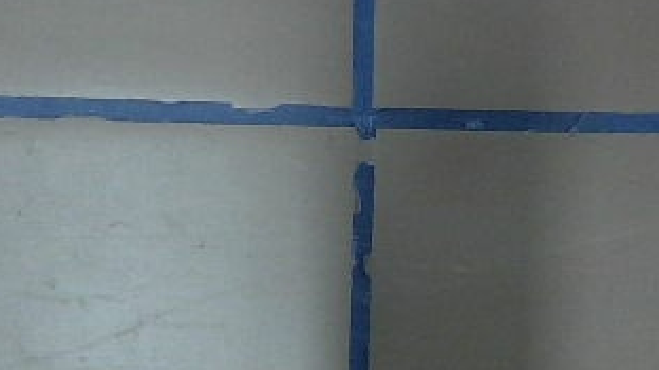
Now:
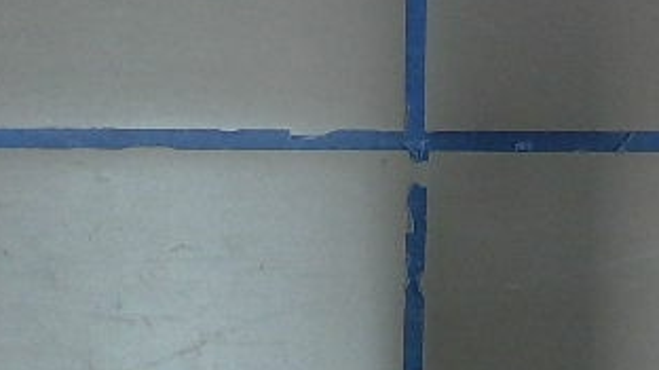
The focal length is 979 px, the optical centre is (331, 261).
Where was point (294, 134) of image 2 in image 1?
[238, 107]
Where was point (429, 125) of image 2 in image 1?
[377, 102]
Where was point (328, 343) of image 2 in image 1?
[271, 326]
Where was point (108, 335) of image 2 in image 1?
[41, 315]
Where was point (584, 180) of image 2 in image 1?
[535, 161]
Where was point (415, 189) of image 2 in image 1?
[362, 167]
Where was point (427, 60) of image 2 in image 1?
[376, 33]
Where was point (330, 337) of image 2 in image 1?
[273, 319]
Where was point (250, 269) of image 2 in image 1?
[190, 248]
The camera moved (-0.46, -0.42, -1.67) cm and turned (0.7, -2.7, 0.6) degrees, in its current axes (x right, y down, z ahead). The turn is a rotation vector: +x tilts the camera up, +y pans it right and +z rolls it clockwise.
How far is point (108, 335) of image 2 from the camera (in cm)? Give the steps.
Match in image 1: (41, 315)
Lens distortion: small
Without the rotation = (41, 315) rotated by (-0.7, 2.7, -0.6) degrees = (91, 329)
Disparity in x = 91 - 108 = -17 px
Pixels from centre = 91 - 331 = -240 px
Depth = (focal length · move right - pixels from centre · move ahead) / disparity = (979 · (-0.46) - (-240) · (-1.67)) / (-17) = (-450.34 - 400.8) / (-17) = -851.14 / (-17) = 50.1 cm
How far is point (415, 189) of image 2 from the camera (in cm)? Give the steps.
Match in image 1: (362, 167)
Lens distortion: small
Without the rotation = (362, 167) rotated by (-0.7, 2.7, -0.6) degrees = (407, 178)
Disparity in y = 178 - 189 = -11 px
Pixels from centre = 178 - 261 = -83 px
Depth = (focal length · move down - pixels from centre · move ahead) / disparity = (979 · (-0.42) - (-83) · (-1.67)) / (-11) = (-411.18 - 138.61) / (-11) = -549.79 / (-11) = 50.0 cm
